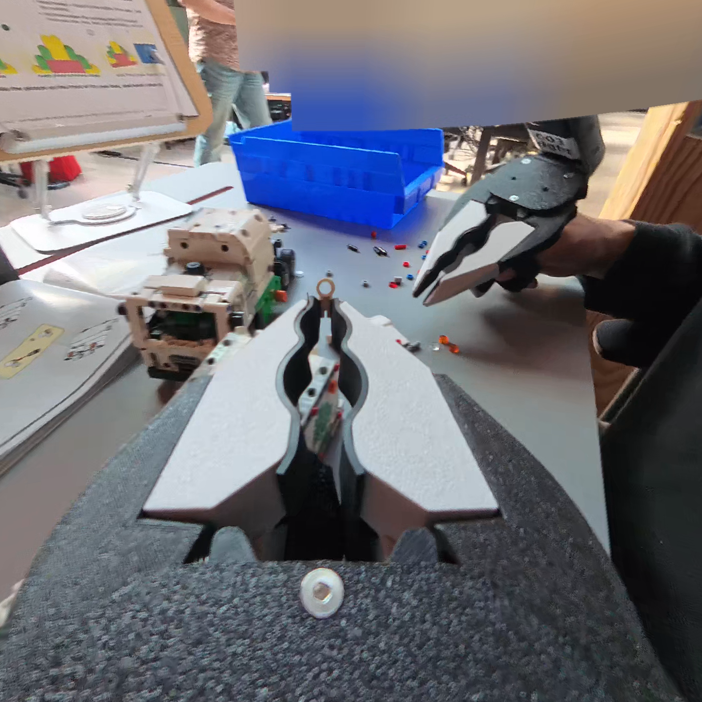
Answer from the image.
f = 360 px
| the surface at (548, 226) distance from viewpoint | 29 cm. |
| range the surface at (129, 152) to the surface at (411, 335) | 510 cm. |
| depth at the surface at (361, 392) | 10 cm. |
